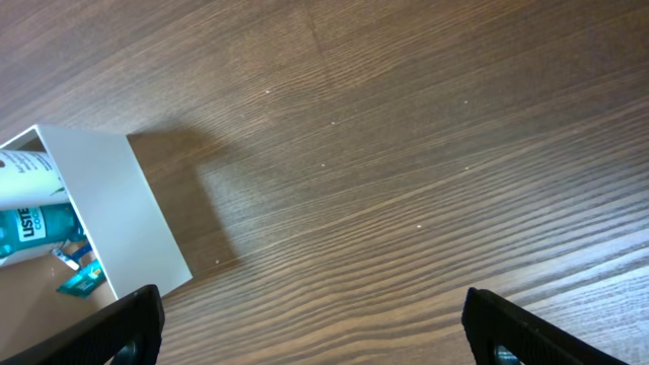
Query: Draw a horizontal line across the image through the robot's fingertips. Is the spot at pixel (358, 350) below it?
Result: yes
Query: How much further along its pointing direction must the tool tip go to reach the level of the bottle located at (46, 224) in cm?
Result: 19.7
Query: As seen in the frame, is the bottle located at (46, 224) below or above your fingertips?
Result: above
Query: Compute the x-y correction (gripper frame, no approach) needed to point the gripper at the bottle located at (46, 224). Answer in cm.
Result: left: 27.0, down: 9.9
